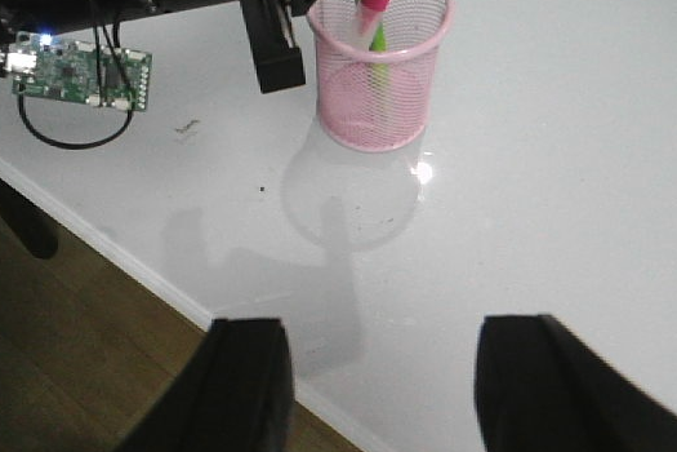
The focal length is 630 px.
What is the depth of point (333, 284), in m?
0.39
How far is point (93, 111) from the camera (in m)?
0.45
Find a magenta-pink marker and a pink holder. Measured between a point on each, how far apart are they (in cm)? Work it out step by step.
Magenta-pink marker: pixel (365, 10), depth ≈ 36.0 cm
Pink holder: pixel (374, 94), depth ≈ 38.9 cm
Gap across the image ≈ 4.3 cm
Depth gap = 38.9 - 36.0 = 2.9 cm
Total distance = sqrt(gap across the image^2 + depth gap^2) = sqrt(4.3^2 + 2.9^2) = 5.2 cm
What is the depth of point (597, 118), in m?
0.47
